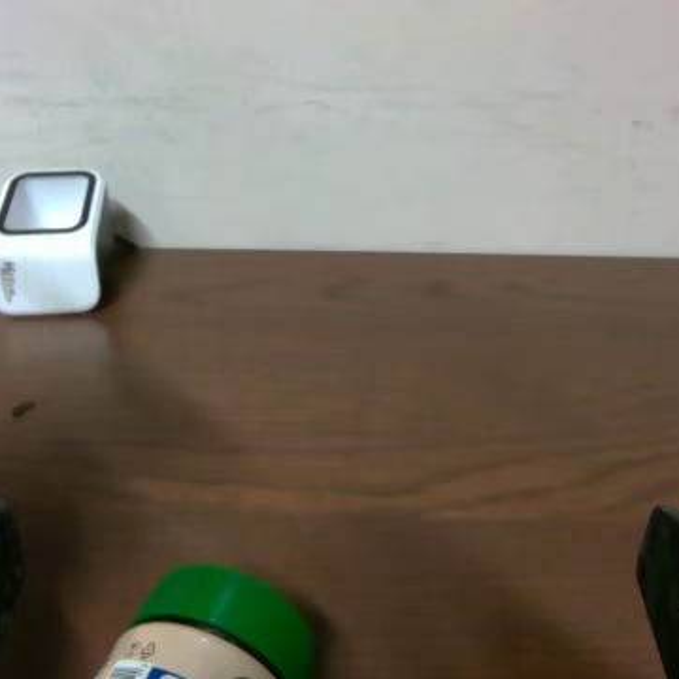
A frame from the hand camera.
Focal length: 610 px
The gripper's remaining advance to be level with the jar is 67 mm.
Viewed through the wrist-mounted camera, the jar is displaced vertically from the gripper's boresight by 95 mm down.
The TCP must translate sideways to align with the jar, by 34 mm left.
